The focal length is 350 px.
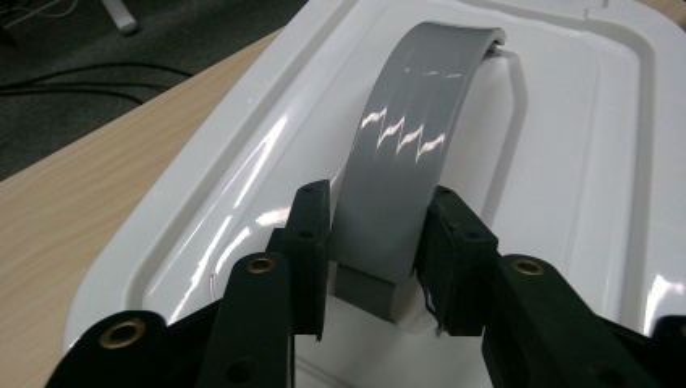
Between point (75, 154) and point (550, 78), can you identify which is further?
point (75, 154)

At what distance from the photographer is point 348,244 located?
110 millimetres

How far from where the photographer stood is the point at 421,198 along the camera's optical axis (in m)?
0.10

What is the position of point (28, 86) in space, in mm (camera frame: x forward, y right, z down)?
(1235, -1112, -380)

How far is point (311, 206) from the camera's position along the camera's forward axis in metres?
0.10

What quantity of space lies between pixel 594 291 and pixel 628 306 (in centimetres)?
1.4

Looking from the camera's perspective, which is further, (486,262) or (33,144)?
(33,144)

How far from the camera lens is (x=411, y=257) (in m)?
0.10

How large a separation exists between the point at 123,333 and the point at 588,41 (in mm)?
315

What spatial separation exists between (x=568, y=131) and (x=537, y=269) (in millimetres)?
182

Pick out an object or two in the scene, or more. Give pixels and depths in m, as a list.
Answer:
- lid (568, 162): 0.207 m
- handle (405, 154): 0.101 m

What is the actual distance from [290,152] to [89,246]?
0.17 m

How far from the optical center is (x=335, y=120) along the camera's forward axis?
218mm

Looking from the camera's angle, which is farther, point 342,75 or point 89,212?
point 89,212

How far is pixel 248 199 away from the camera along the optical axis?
0.646 feet

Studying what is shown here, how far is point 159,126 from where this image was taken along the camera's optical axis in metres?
0.31

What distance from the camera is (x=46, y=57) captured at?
4.291 ft

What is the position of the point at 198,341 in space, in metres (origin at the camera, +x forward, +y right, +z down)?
(0.066, -0.027, 0.028)
